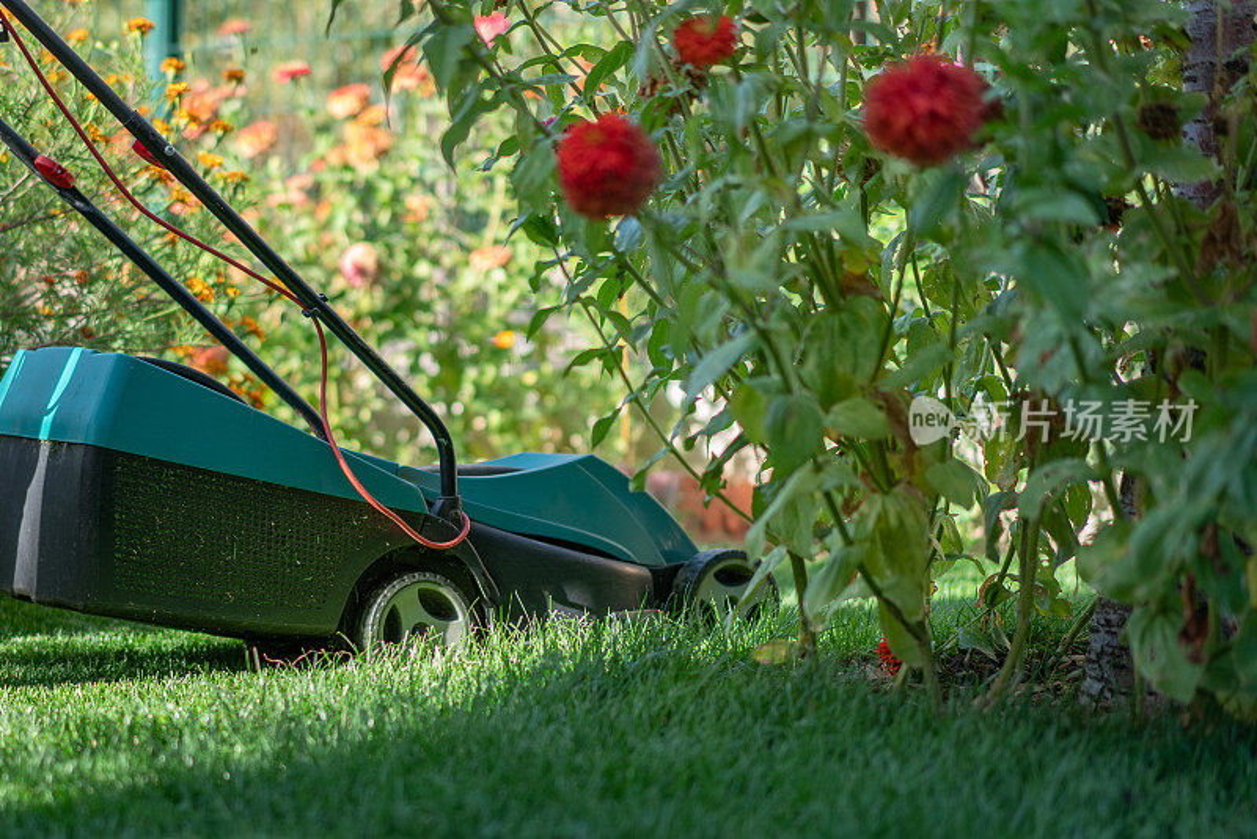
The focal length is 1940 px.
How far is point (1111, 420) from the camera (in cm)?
185.6
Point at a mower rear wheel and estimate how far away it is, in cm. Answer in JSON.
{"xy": [415, 611], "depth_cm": 254.4}
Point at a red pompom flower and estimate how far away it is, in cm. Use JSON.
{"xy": [924, 109], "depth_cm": 168.6}
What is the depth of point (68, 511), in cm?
220.6
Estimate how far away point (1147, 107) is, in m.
1.900
